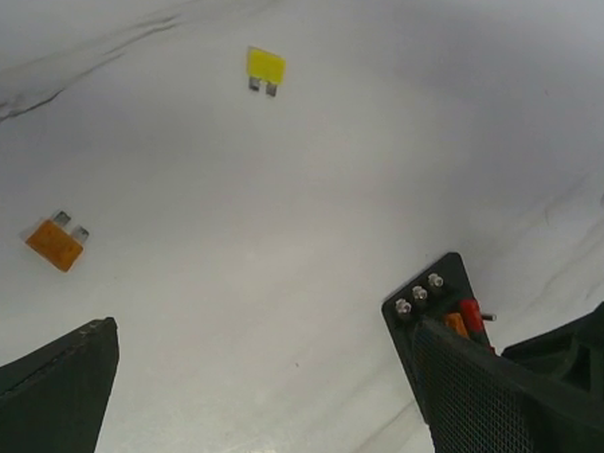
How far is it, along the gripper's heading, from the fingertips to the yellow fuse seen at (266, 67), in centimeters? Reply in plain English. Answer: Looking down the gripper's axis, the fingertips are behind the yellow fuse seen at (266, 67) by 15.6 centimetres.
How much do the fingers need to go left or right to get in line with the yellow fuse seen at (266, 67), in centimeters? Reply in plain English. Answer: To line the gripper up with the yellow fuse seen at (266, 67), it needs to move 0.7 centimetres right.
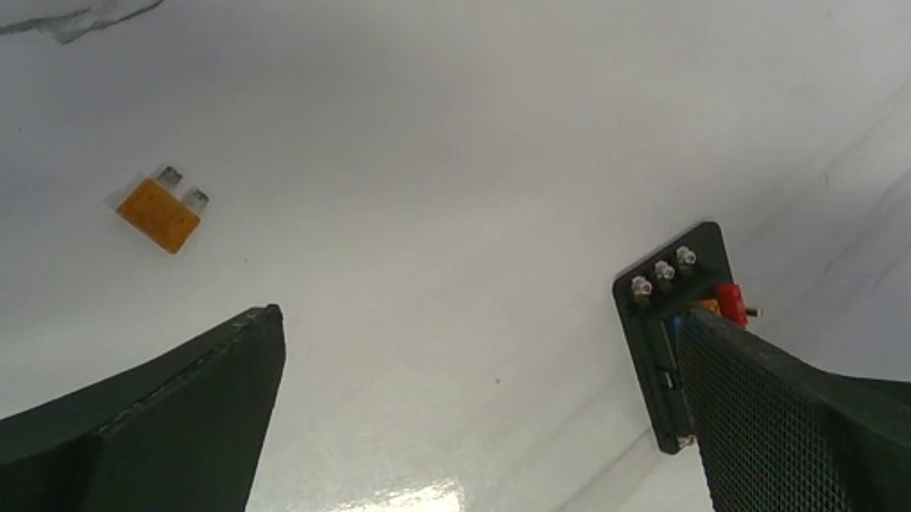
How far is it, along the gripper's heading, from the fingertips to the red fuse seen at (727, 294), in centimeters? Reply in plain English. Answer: Looking down the gripper's axis, the fingertips are behind the red fuse seen at (727, 294) by 8.3 centimetres.
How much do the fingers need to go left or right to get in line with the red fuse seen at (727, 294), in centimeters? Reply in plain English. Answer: To line the gripper up with the red fuse seen at (727, 294), it needs to move 10.9 centimetres right.
